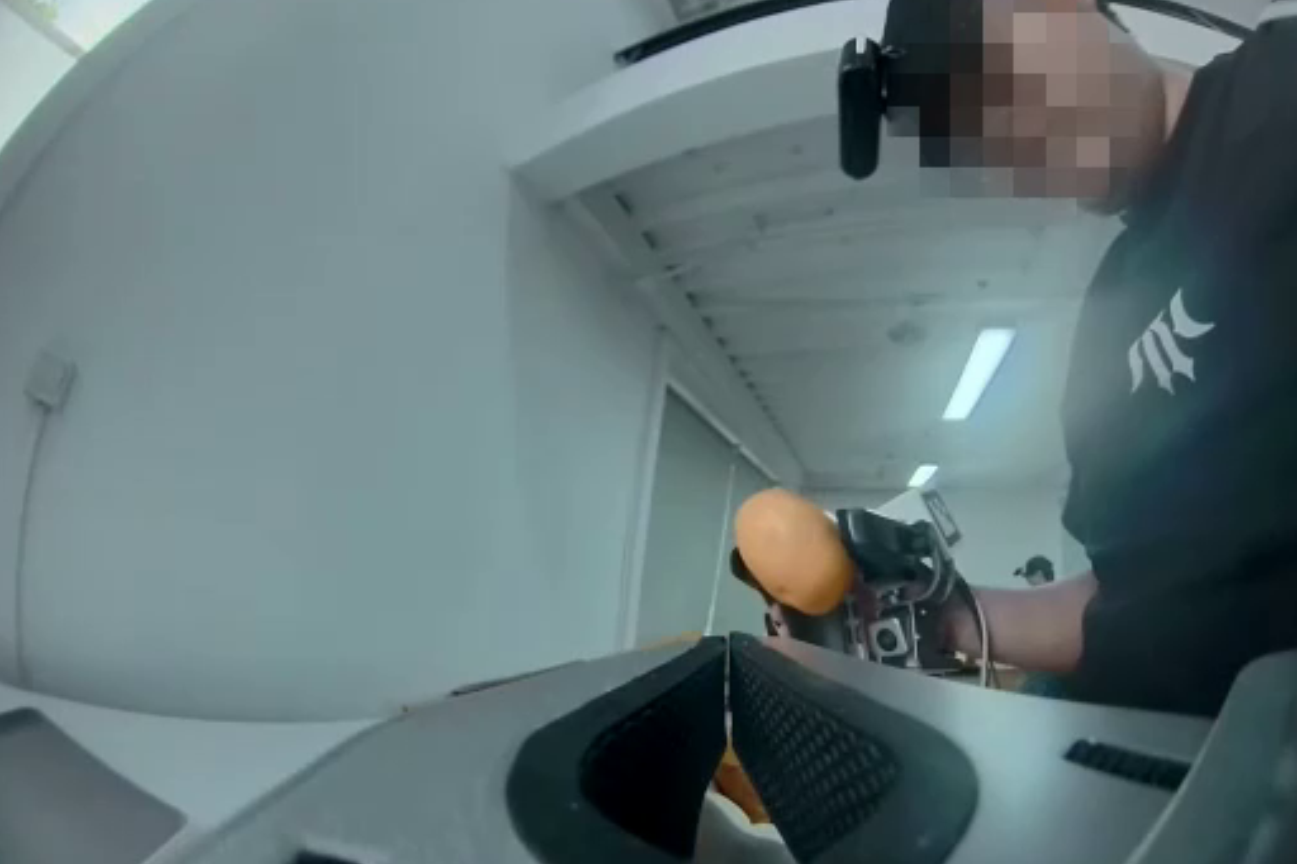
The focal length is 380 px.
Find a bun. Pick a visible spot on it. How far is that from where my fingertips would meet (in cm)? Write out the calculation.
Where the fingertips would meet: at (731, 622), depth ~ 11.0 cm
Bun: at (786, 551), depth ~ 22.1 cm
Forward = object depth - fingertip depth = 22.1 - 11.0 = 11.1 cm
Right of the fingertips ~ 4.1 cm
Down from the fingertips ~ 0.9 cm
Distance = sqrt(forward**2 + right**2 + down**2) = sqrt(11.1**2 + 4.1**2 + 0.9**2) = 11.9 cm
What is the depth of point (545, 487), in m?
1.22
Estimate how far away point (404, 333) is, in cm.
78.0
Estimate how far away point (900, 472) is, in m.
3.75
